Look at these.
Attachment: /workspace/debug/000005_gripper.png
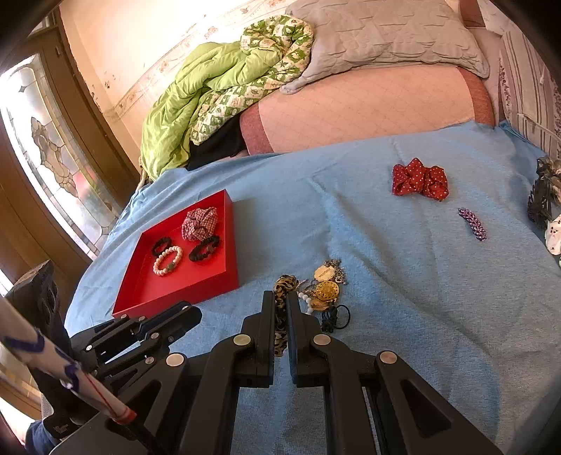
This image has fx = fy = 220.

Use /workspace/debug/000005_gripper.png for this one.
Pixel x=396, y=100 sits 15.8 in from the camera.
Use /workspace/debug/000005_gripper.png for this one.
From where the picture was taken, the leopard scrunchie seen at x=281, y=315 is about 4.6 in away.
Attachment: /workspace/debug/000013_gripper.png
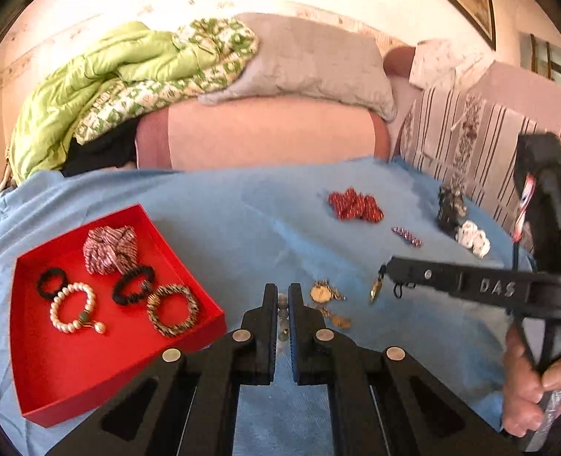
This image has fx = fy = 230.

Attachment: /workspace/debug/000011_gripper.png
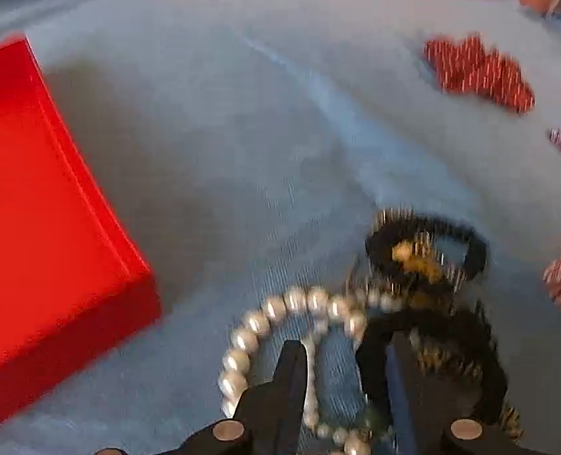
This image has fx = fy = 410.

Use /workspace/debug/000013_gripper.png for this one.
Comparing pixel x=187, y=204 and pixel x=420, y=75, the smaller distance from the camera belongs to pixel x=187, y=204.
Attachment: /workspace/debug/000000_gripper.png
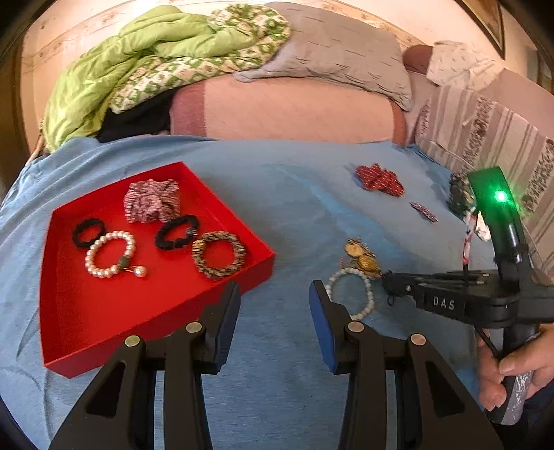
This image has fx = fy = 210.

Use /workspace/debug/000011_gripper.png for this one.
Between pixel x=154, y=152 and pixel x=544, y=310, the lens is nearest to pixel x=544, y=310.
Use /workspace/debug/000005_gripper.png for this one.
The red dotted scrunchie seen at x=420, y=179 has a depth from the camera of 9.4 in.
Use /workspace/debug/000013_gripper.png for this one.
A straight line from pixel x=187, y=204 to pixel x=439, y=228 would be 19.4 in long.
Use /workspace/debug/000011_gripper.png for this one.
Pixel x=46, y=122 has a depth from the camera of 8.5 in.
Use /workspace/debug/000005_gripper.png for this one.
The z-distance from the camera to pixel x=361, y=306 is 7.5 in.
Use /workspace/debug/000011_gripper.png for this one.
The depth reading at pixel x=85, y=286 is 6.2 in.
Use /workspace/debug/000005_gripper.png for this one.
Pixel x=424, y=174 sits 9.5 in from the camera.
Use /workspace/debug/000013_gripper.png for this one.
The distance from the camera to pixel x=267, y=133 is 22.2 in.
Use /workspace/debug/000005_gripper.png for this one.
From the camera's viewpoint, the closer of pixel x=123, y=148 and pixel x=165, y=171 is pixel x=165, y=171.
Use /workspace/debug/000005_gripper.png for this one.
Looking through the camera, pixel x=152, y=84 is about 29.0 in away.
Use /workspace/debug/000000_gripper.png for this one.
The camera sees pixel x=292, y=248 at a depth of 9.5 in.
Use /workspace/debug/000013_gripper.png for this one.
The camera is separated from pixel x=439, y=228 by 15.3 in.
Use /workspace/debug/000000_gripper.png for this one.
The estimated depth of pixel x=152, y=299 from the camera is 6.5 in.
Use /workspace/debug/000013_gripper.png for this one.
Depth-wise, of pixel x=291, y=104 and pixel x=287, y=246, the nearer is pixel x=287, y=246.
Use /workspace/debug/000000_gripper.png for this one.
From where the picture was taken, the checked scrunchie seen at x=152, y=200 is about 8.8 in away.
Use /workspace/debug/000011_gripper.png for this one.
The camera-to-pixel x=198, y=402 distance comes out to 5.3 in.
